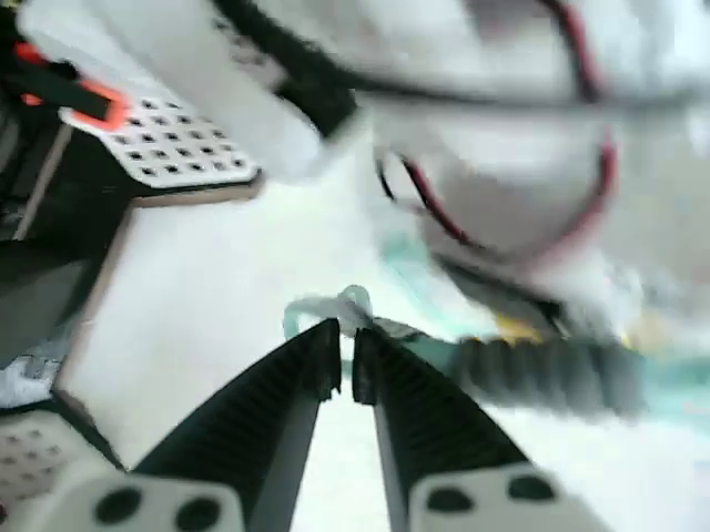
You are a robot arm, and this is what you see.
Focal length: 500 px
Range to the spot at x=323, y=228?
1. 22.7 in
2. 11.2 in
2
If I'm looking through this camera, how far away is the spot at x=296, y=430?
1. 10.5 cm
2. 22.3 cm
1
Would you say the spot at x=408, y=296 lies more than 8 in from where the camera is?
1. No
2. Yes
2
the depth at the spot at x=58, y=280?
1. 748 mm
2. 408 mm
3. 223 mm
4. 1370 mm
3
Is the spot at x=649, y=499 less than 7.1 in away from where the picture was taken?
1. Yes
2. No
2
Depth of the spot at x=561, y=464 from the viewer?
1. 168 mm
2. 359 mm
2
